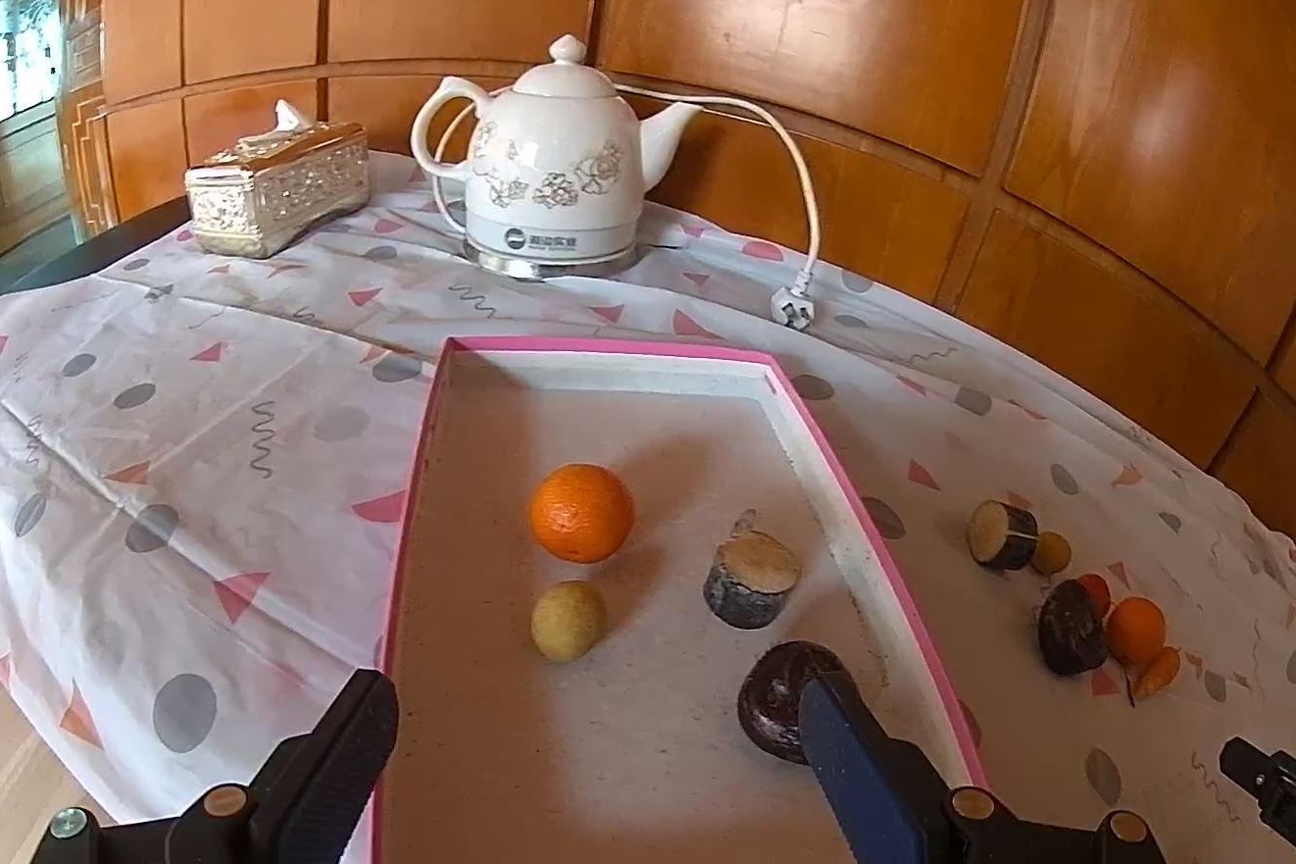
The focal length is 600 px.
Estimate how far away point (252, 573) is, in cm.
22.1
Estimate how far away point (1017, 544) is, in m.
0.26
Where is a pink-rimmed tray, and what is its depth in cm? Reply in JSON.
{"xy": [850, 510], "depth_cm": 25.3}
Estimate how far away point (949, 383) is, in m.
0.38
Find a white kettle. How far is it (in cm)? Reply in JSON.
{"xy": [549, 163], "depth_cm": 39.1}
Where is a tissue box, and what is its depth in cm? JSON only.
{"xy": [276, 189], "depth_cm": 44.1}
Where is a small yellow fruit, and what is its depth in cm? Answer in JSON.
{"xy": [569, 621], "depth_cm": 19.9}
